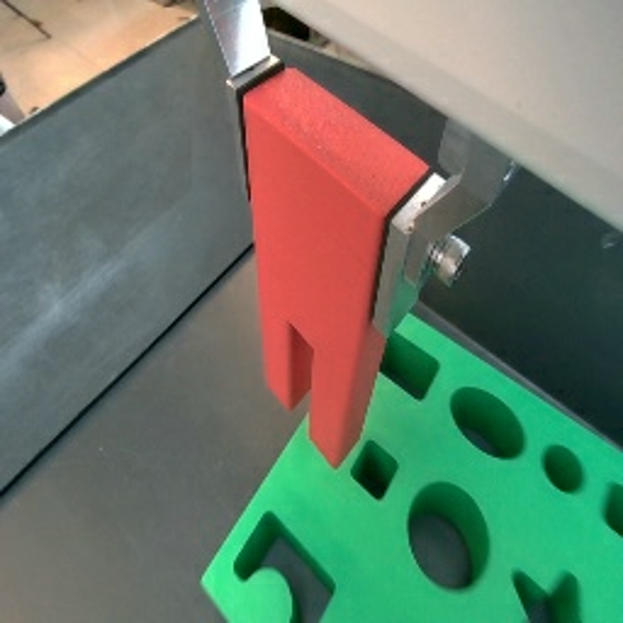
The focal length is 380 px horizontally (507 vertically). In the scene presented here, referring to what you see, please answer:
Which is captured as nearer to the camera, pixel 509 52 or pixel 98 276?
pixel 509 52

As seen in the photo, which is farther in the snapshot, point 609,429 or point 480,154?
point 609,429

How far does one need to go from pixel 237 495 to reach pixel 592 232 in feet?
1.060

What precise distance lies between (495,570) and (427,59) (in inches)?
9.82

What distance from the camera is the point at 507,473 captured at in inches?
10.51

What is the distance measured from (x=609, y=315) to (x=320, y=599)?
0.904 ft

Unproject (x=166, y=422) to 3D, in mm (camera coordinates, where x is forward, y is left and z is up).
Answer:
(370, 135, -81)

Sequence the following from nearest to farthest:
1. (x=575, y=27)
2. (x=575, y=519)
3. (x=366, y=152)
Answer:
(x=575, y=27) < (x=366, y=152) < (x=575, y=519)

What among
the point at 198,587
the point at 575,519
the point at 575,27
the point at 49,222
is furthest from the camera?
the point at 49,222

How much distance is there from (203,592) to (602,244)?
363 millimetres

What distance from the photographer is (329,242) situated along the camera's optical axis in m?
0.131

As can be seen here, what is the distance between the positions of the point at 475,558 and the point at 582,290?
178mm

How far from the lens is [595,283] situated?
291 mm

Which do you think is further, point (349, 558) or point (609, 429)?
point (609, 429)

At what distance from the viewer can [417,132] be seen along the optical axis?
35.5cm

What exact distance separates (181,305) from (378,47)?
38.2 centimetres

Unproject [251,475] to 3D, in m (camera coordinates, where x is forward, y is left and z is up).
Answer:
(0.336, 0.047, -0.109)

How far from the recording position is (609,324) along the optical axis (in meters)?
0.293

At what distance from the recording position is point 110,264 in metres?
0.401

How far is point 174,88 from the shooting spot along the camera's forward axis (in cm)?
44.8

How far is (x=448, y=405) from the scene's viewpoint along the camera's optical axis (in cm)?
29.7

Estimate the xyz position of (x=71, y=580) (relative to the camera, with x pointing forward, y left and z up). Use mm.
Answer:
(309, 191, -166)

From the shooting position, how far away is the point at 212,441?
1.166ft
